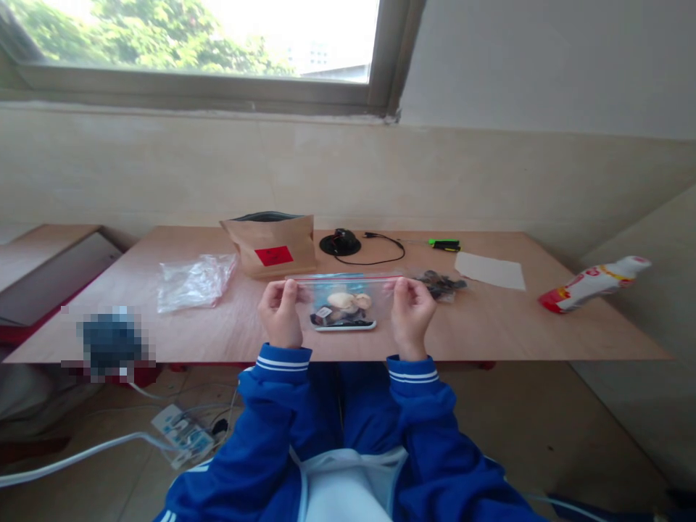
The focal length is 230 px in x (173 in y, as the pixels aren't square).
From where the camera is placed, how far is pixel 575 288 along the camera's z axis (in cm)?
48.3

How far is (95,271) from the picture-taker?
2.292 feet

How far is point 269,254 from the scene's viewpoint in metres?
0.486

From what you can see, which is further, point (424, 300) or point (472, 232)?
point (472, 232)

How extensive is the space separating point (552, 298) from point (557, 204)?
42.9 cm

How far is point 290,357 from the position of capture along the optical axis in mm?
296

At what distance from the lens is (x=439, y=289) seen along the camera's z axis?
53.3 centimetres

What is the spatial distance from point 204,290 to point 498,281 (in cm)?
71.5

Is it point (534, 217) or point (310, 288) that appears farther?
point (534, 217)

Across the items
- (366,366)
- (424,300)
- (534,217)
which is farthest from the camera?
(534,217)

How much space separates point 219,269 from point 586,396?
1.405 meters

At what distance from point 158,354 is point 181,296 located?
151 millimetres

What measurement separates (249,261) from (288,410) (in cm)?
37.6

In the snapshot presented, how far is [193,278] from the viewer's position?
1.755 feet

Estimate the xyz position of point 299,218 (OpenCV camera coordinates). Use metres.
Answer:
(-0.093, -0.110, 0.445)

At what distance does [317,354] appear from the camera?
0.432 metres

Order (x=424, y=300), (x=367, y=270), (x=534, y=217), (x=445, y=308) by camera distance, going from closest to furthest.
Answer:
(x=424, y=300) < (x=445, y=308) < (x=367, y=270) < (x=534, y=217)

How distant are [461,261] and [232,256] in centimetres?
63.8

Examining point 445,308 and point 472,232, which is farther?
point 472,232

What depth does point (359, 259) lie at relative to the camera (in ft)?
2.128

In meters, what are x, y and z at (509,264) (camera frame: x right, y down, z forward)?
(0.455, 0.015, 0.667)

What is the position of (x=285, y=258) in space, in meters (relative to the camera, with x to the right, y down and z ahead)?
(-0.140, -0.008, 0.513)

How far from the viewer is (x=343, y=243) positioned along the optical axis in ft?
2.228
